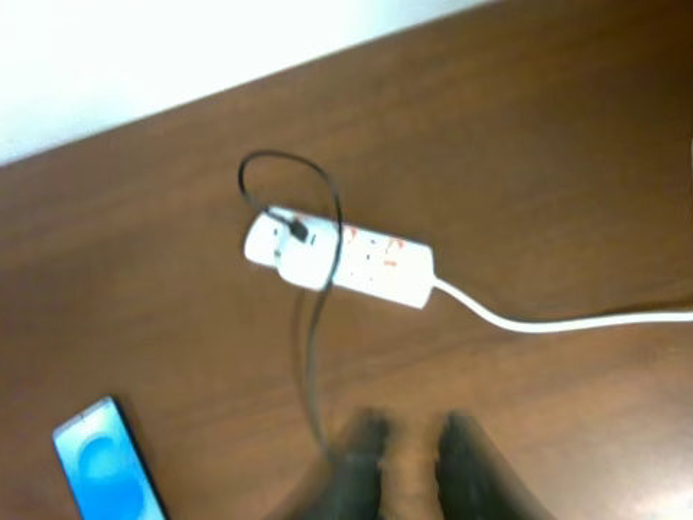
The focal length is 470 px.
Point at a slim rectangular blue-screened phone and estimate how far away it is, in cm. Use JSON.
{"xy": [97, 452], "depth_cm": 48.3}
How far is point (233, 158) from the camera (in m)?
0.581
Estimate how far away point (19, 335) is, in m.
0.533
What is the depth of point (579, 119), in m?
0.563
